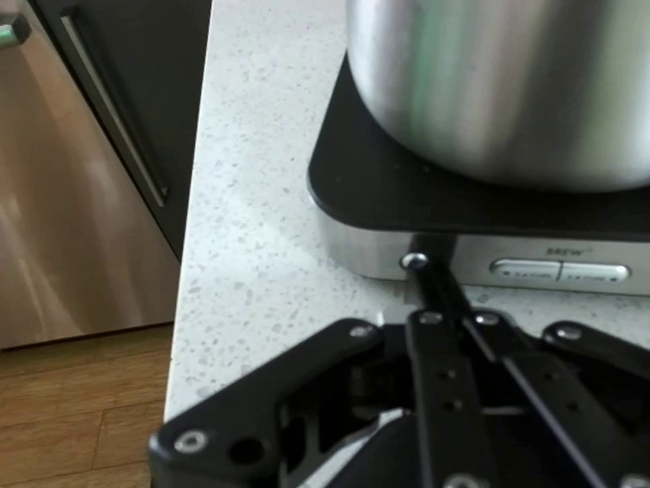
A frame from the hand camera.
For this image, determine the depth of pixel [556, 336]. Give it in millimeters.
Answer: 117
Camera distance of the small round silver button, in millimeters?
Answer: 167
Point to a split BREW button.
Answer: [558, 271]
